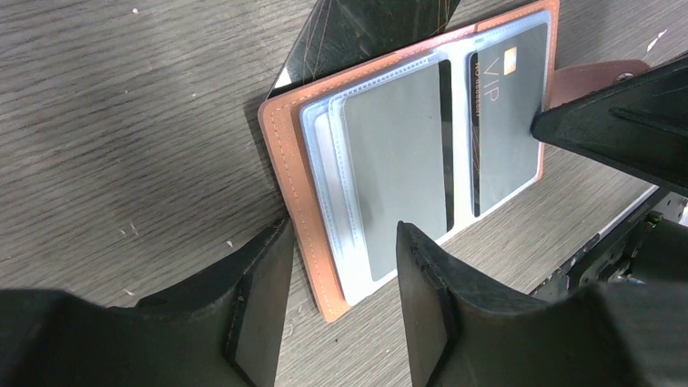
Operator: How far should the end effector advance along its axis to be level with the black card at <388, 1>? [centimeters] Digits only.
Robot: 5.8
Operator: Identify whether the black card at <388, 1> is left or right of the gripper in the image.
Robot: right
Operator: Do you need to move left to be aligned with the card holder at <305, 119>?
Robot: Yes.
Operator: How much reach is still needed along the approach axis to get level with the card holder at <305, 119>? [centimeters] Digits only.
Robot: 1.7
